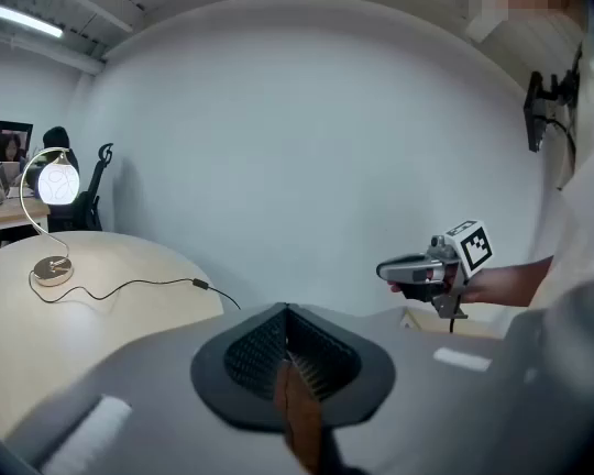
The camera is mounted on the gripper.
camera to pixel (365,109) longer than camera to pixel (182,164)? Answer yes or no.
no
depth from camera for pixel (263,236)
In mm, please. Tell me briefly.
Close to 940 millimeters.
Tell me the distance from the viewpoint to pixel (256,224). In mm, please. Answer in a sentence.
I'd estimate 930 millimeters.
